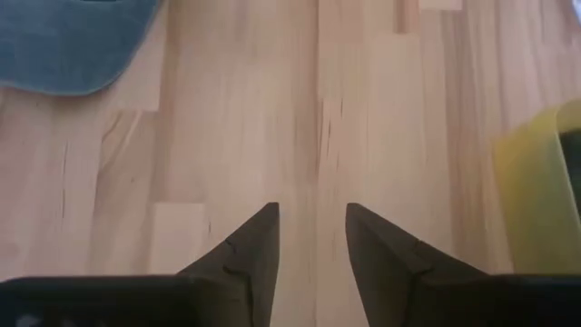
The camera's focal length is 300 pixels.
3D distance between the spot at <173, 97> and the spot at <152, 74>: 0.03m.
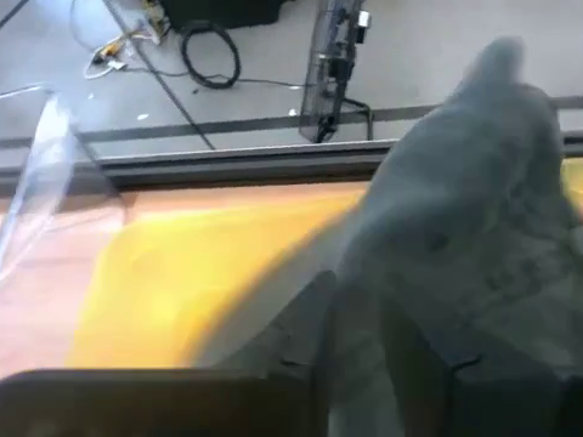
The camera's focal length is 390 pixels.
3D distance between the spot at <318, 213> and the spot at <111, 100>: 2.10m.
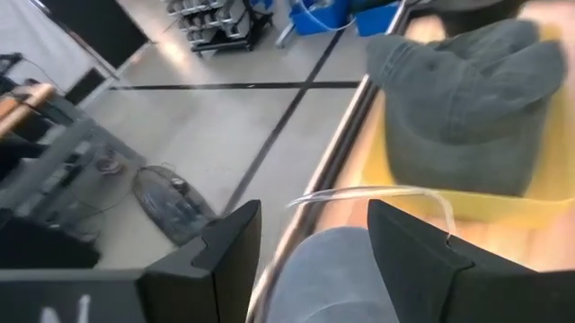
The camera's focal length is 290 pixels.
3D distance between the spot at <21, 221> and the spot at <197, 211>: 1.19m.
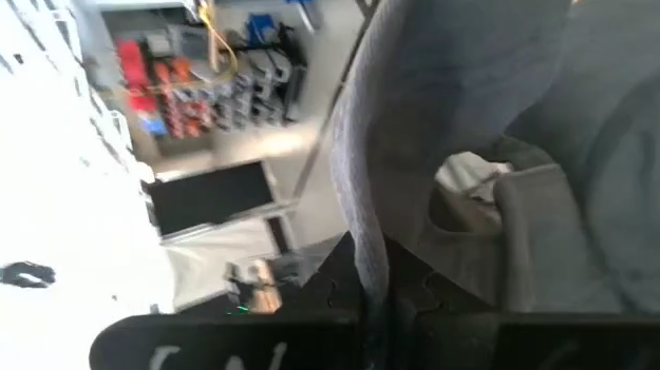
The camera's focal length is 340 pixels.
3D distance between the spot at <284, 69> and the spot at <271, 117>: 0.70m.
